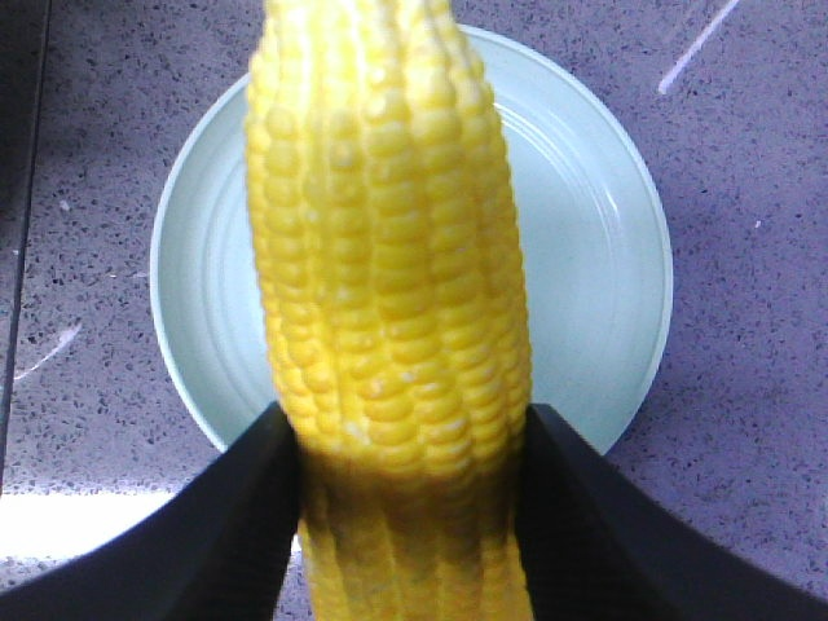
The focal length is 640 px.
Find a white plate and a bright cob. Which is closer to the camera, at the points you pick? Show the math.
White plate: pixel (593, 227), depth ≈ 26.8 cm
Bright cob: pixel (390, 265), depth ≈ 8.9 cm
Depths: 8.9 < 26.8
Closer to the camera: bright cob
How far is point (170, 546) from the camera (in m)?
0.07
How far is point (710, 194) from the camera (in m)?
0.28
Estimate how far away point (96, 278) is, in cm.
25.4
